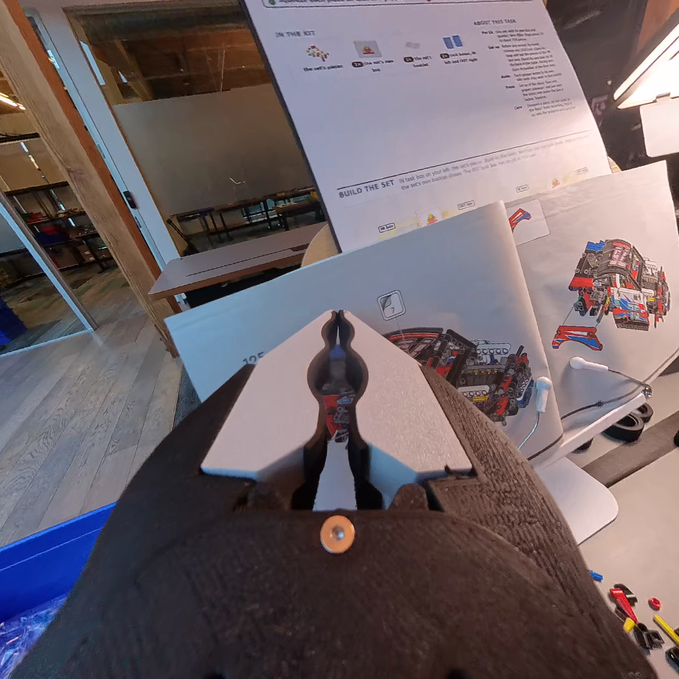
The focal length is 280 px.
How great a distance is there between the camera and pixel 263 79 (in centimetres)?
283.0

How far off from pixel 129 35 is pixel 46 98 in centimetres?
165.7

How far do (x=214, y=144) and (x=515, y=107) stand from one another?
11.414 feet

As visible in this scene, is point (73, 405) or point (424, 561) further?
point (73, 405)

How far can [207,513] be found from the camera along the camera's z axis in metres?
0.056

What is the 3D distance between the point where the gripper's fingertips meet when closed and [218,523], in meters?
0.114

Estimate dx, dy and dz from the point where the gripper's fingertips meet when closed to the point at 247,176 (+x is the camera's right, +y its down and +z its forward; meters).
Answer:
(-1.000, -1.758, 2.940)

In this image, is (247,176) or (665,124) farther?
(247,176)

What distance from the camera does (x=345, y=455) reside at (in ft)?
0.602

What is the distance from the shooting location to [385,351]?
0.103 m

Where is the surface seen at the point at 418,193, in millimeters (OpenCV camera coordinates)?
(58, -106, 208)

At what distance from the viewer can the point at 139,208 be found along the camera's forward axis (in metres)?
2.819

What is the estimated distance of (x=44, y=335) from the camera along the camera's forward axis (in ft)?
10.695

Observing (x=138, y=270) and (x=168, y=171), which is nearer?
(x=138, y=270)

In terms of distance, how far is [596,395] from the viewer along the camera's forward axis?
241mm

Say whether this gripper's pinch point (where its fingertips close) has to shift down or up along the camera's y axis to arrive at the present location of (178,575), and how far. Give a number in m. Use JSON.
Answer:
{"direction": "down", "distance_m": 0.052}

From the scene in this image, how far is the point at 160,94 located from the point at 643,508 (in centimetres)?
391.2

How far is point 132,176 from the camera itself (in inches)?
106.39

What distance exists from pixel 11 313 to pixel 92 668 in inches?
204.50

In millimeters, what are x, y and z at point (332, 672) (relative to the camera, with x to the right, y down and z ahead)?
(-1, 43, 37)

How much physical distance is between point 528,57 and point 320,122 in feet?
0.707

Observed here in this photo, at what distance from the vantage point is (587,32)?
2.803 meters

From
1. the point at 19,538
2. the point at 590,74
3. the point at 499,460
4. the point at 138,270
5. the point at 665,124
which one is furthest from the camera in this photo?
the point at 138,270

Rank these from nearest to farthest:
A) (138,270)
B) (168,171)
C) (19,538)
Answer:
(19,538) < (138,270) < (168,171)

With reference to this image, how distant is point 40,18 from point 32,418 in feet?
9.733

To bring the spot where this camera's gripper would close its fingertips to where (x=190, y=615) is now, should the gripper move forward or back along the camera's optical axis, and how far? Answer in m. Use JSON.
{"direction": "back", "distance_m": 0.111}

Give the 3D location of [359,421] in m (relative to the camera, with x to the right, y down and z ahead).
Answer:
(0.005, 0.022, 0.076)
